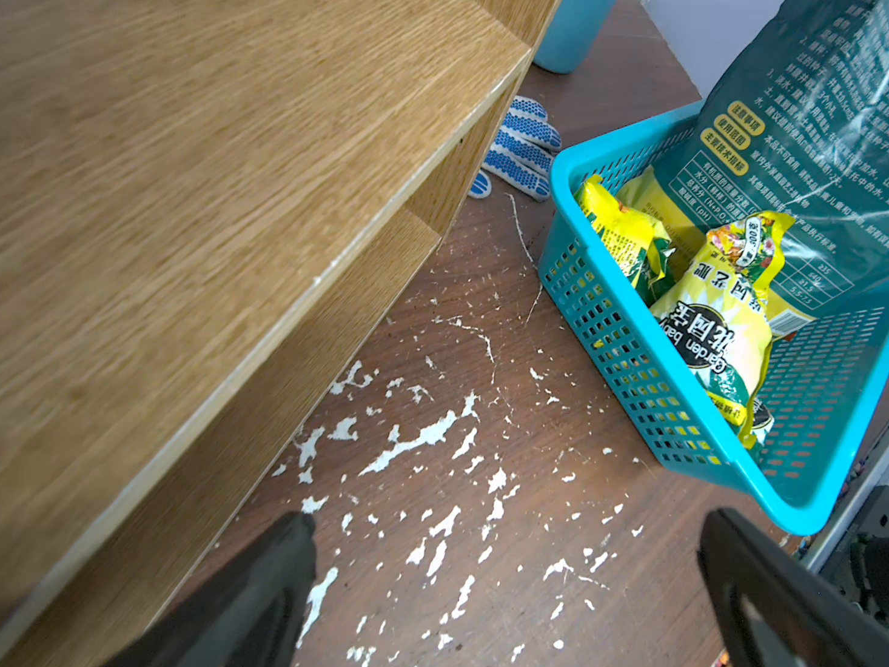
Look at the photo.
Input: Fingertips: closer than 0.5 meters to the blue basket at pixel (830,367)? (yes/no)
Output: Yes.
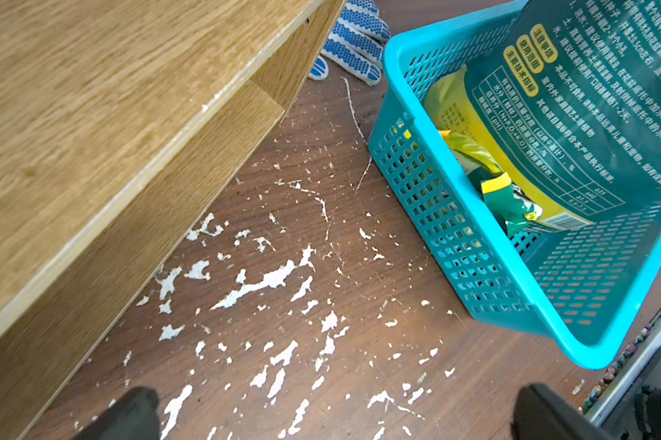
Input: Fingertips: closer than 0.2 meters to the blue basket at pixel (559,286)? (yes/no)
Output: No.
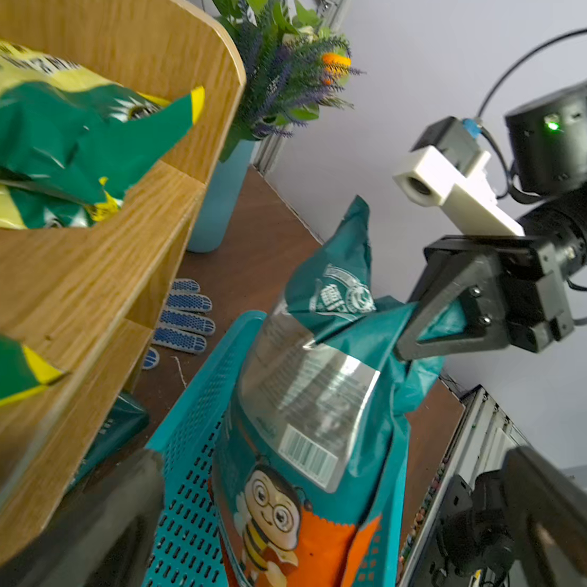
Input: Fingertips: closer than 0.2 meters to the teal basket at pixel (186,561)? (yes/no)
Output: No.
